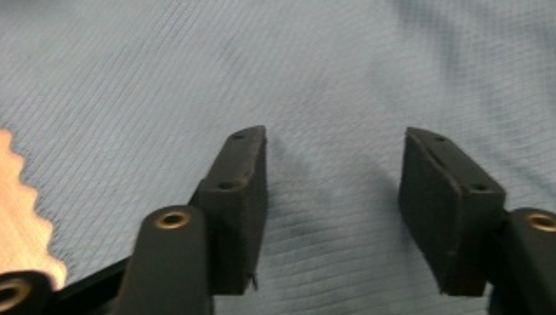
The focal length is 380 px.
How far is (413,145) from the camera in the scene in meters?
0.086

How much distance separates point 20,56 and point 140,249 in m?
0.129

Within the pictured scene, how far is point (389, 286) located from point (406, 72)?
2.88 inches

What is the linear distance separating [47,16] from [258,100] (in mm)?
100

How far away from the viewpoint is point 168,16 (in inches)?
6.04

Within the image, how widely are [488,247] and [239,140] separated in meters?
0.058

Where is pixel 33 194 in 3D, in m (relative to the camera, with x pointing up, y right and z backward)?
(-0.011, -0.075, -0.122)

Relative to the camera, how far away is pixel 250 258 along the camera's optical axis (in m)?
0.074

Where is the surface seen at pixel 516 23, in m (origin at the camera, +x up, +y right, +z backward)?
(0.051, 0.091, -0.136)

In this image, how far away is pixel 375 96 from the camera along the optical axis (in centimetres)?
12.7

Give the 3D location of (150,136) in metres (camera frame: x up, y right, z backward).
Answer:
(0.007, -0.041, -0.127)

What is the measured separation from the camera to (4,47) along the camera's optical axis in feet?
0.502

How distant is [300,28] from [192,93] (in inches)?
1.89

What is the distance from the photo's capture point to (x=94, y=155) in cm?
12.6

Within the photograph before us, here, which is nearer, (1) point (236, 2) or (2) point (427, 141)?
(2) point (427, 141)

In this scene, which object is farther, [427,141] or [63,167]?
[63,167]

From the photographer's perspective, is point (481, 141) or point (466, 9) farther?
point (466, 9)

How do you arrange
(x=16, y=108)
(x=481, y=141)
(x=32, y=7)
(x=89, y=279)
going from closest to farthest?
(x=89, y=279) < (x=481, y=141) < (x=16, y=108) < (x=32, y=7)

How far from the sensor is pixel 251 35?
5.69 inches

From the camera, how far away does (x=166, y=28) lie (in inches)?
5.91

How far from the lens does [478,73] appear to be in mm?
127

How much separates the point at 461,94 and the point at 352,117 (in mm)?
38

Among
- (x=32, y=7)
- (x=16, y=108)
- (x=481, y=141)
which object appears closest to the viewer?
(x=481, y=141)
